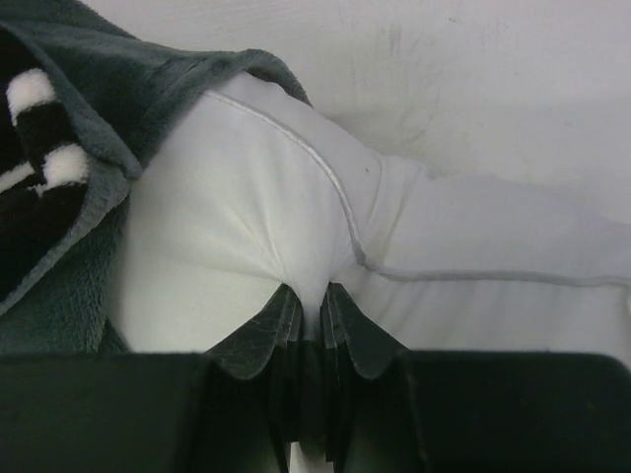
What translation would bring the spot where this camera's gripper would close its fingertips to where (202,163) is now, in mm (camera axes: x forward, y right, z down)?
(9, -42, -48)

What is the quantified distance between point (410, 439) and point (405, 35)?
381 millimetres

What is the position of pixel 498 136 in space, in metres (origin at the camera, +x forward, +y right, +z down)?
(0.348, 0.167, -0.089)

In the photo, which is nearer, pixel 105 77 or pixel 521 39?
pixel 105 77

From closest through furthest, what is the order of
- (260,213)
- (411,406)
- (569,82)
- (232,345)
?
(411,406)
(232,345)
(260,213)
(569,82)

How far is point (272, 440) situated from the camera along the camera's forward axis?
0.211 ft

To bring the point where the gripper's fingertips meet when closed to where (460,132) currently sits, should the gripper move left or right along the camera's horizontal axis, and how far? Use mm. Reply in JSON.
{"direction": "right", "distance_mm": 137}

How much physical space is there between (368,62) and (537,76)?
0.15m

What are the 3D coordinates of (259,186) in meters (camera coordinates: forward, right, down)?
(0.156, -0.022, -0.019)

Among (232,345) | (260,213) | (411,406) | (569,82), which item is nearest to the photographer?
(411,406)

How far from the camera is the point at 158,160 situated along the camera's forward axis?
0.526 feet

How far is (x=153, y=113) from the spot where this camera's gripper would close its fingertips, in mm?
93

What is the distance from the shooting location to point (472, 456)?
2.9cm

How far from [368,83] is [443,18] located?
0.09m

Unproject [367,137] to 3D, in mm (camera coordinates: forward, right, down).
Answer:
(363, 50, -92)

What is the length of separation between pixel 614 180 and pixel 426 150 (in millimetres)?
168

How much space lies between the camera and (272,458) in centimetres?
6.7

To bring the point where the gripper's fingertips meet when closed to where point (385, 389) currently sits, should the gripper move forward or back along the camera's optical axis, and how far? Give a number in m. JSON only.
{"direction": "back", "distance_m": 0.110}

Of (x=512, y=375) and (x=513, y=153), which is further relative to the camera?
(x=513, y=153)

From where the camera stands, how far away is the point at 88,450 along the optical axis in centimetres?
2.9

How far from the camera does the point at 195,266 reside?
16.0 cm

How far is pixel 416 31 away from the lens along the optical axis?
347 mm

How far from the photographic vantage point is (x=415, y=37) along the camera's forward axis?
0.35 m

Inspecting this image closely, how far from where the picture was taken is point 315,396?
10.7 cm

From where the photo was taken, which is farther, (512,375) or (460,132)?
(460,132)

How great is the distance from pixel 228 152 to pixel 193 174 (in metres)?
0.02

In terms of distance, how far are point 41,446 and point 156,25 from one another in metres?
0.43
